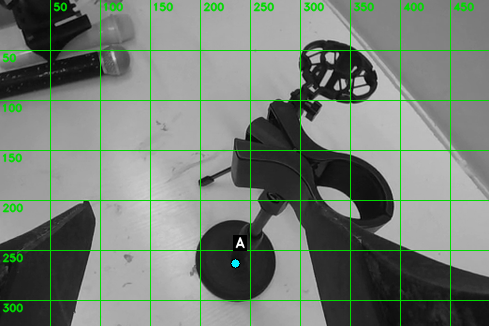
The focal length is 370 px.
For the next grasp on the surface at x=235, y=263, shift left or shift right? right
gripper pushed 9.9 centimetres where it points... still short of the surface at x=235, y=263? yep
